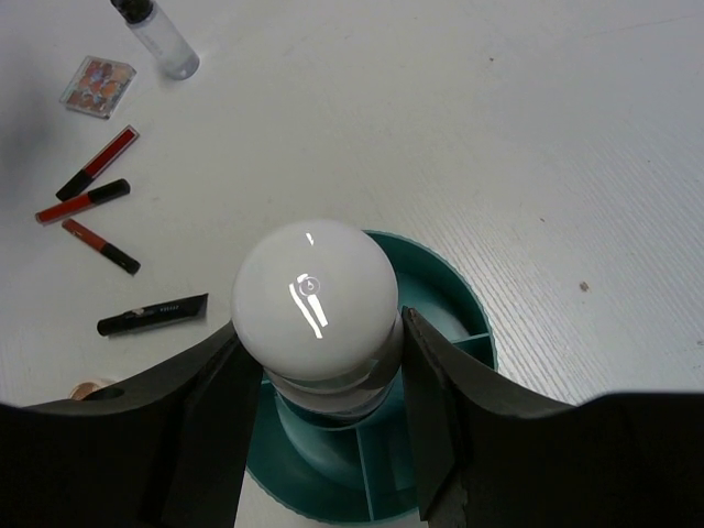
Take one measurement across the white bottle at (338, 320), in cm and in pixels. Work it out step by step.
Physical size ≈ 3.9 cm
Endpoints: (232, 320), (399, 320)
Apparent size = 399 − 232 = 167 px
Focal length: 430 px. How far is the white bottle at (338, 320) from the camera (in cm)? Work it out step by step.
Depth = focal length × physical size ÷ apparent size = 430 × 3.9 ÷ 167 = 10.0 cm
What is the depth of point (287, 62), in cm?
42.4
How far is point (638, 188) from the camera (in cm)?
30.3
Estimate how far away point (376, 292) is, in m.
0.10
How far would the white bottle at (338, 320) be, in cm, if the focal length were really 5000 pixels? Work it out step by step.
Depth = focal length × physical size ÷ apparent size = 5000 × 3.9 ÷ 167 = 116.8 cm
